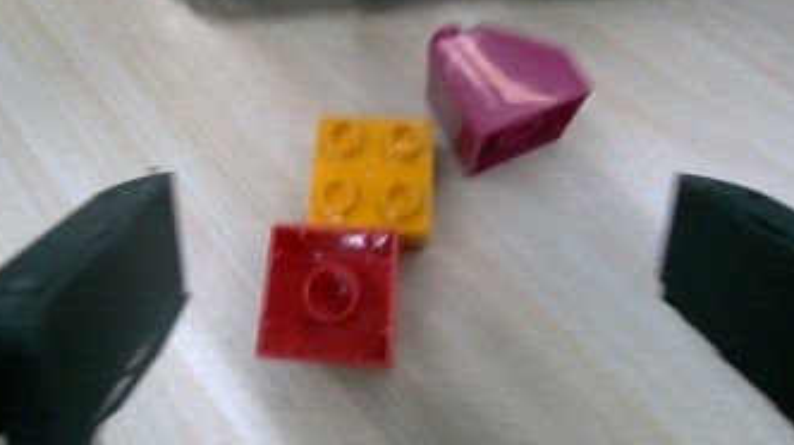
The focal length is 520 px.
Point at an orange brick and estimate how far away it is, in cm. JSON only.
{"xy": [371, 180], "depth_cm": 13.6}
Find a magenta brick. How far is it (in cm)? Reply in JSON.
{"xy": [503, 94], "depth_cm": 12.9}
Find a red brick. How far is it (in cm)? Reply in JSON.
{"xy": [331, 293], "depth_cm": 12.7}
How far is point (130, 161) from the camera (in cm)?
16.5
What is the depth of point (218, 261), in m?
0.151
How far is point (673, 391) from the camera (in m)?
0.130
